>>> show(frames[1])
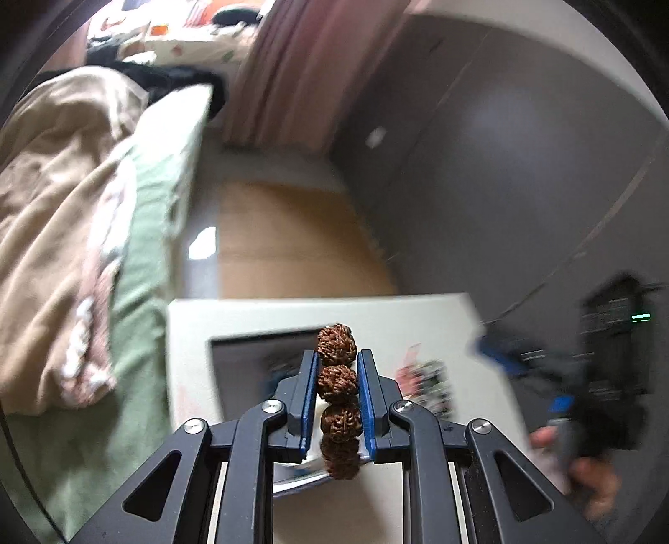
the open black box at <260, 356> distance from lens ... 195 millimetres
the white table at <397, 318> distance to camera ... 329 millimetres
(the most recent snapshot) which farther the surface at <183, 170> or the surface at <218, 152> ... The surface at <218, 152>
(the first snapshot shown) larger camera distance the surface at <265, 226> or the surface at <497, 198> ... The surface at <265, 226>
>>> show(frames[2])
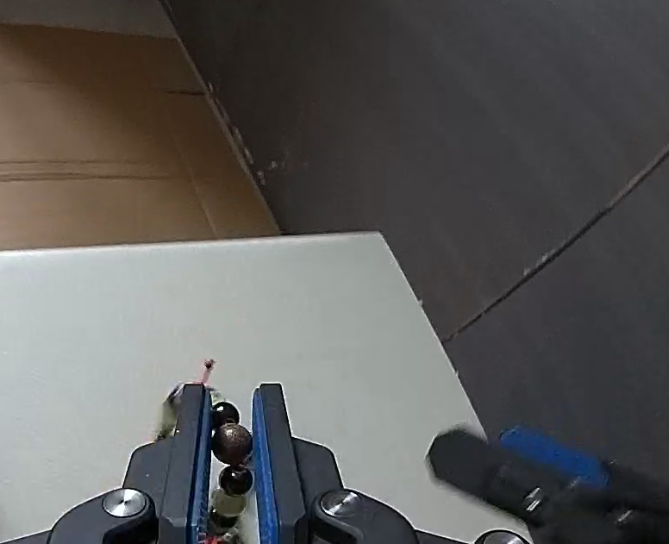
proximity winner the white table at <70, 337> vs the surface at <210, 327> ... The white table at <70, 337>
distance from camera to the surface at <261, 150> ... 1034 millimetres
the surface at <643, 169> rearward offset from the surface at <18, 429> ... 359 millimetres
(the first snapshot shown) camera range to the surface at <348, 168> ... 1345 millimetres
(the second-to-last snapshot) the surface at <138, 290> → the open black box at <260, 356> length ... 157 millimetres
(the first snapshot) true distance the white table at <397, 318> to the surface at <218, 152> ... 1349 millimetres
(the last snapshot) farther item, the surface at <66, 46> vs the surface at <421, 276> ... The surface at <66, 46>
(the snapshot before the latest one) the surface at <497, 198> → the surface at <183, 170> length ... 835 millimetres
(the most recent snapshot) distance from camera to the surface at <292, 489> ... 82 millimetres
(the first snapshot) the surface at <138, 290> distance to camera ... 214 millimetres
